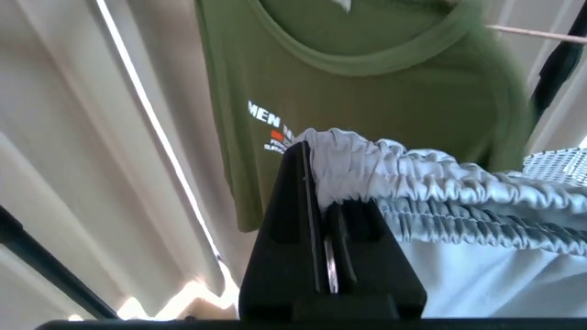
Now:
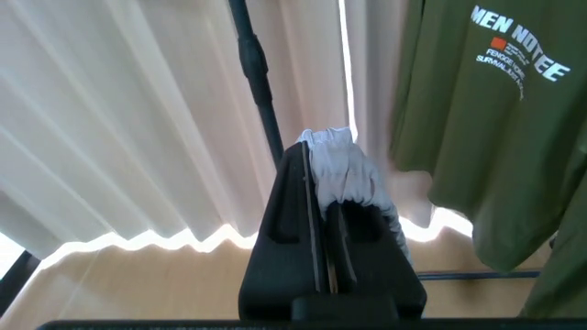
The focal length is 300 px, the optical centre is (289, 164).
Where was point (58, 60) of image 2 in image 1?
out of view
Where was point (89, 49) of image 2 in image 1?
out of view
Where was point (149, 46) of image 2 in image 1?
out of view
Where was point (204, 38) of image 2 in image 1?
out of view
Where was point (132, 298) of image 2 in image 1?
out of view
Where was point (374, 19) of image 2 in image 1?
[175, 95]
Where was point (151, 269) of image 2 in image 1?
out of view
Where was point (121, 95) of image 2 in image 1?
out of view
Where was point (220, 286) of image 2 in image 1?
out of view
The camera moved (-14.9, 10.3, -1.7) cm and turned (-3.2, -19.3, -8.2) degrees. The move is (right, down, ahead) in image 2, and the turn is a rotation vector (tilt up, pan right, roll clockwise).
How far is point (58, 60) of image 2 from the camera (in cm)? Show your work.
In image 1: out of view, so can't triangulate
Estimated depth ≈ 61.4 cm
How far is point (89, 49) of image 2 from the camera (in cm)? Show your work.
In image 1: out of view, so can't triangulate
Estimated depth ≈ 58.9 cm
